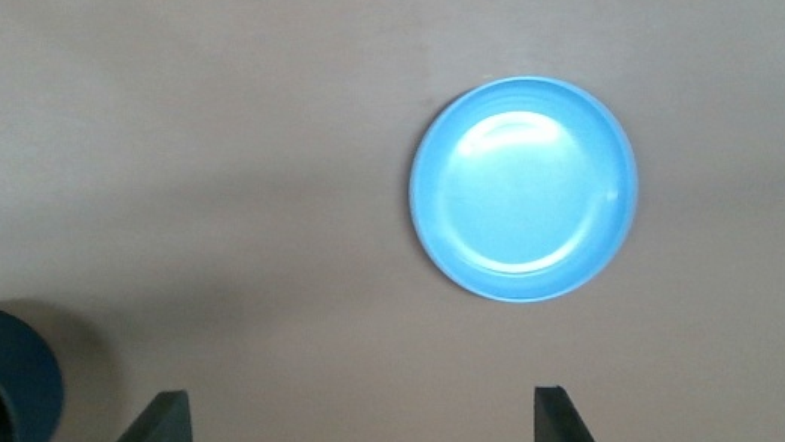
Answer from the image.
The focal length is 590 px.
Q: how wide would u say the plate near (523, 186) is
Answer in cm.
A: Around 20.1 cm across.
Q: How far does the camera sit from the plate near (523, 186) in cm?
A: The depth is 52.1 cm.
